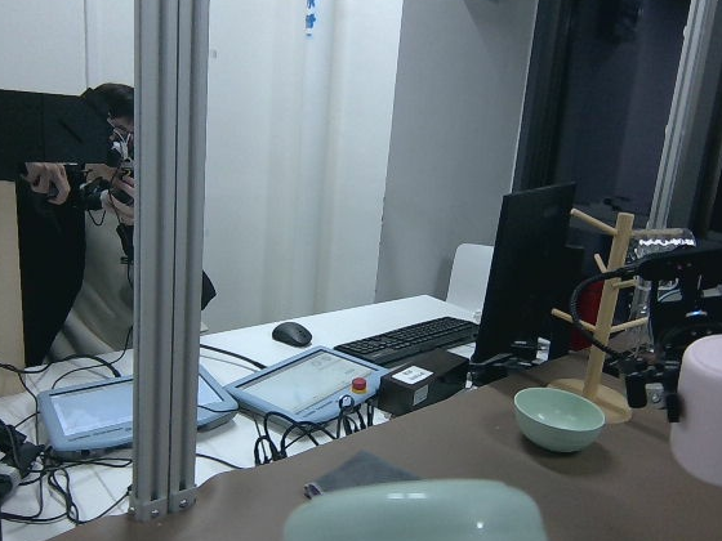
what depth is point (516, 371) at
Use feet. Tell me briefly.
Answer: The camera is 4.3 feet from point (516, 371).
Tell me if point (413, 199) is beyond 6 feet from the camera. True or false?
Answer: true
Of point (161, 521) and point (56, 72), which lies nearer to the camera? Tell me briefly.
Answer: Point (161, 521) is nearer.
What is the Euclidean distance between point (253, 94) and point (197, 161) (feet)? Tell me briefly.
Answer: ~7.3 feet
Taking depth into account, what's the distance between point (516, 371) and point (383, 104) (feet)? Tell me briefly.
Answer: I get 4.8 feet.
